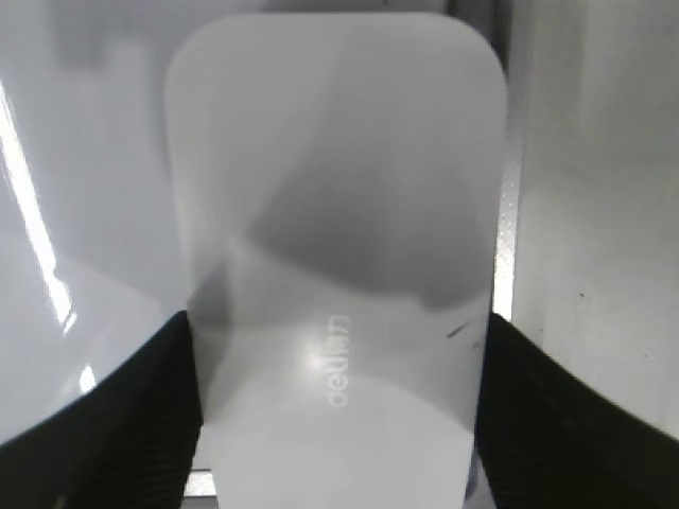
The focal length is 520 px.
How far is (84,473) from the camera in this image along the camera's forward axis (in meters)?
0.065

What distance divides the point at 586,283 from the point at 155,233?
117 mm

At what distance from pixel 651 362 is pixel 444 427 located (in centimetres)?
8.6

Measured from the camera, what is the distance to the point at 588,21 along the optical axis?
118 millimetres

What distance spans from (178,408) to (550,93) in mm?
107

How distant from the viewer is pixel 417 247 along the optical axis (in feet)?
0.323

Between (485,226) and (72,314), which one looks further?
(72,314)

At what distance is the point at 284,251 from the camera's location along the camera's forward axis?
0.325 feet

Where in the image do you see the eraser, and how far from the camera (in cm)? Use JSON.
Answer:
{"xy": [333, 211], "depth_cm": 9.7}

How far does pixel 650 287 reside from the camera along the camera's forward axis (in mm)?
148

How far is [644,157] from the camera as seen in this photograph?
0.131 m

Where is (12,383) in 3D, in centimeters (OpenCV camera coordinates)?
(-9.6, 4.3, 15.2)

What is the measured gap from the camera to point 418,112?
0.299 feet

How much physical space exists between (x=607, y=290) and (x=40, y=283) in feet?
0.507

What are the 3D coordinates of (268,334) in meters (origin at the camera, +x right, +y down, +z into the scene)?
(-0.015, 0.020, 0.105)

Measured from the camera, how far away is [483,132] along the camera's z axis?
0.092 metres

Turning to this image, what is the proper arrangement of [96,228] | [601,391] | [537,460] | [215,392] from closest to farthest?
1. [537,460]
2. [215,392]
3. [96,228]
4. [601,391]

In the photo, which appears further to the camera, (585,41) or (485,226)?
(585,41)
